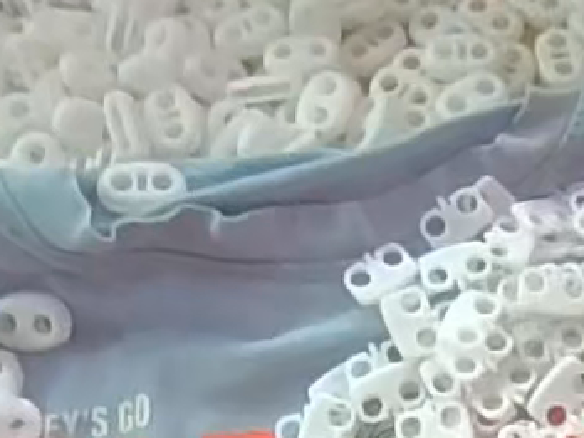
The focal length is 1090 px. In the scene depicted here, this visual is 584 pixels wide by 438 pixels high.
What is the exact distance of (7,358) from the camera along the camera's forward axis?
29.3cm

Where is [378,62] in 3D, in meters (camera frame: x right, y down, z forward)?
(0.026, -0.047, 0.329)

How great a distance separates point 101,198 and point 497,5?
13.6 centimetres

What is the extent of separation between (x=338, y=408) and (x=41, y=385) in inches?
3.14

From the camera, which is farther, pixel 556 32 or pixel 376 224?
pixel 556 32

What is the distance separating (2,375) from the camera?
0.954 feet

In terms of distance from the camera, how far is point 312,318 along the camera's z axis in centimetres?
28.2

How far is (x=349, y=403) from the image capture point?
0.27m

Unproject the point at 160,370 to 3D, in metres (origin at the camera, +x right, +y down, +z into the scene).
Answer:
(-0.034, 0.039, 0.283)

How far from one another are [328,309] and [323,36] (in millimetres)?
91

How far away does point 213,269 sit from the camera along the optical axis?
0.950ft

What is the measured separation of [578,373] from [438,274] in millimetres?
44

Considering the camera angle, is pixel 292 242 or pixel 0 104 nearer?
pixel 292 242

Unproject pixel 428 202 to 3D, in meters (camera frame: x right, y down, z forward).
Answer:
(0.036, -0.004, 0.286)

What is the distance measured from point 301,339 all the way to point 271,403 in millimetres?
18

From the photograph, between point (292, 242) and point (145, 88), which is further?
point (145, 88)

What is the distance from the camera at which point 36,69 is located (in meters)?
0.32

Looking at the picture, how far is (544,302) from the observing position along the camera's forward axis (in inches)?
10.65

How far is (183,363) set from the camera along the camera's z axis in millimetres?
283

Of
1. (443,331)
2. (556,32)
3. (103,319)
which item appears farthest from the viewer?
(556,32)

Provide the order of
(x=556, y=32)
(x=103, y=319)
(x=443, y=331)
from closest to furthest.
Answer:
(x=443, y=331) < (x=103, y=319) < (x=556, y=32)

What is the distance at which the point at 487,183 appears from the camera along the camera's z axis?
0.29 metres

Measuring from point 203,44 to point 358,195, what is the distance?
0.08m
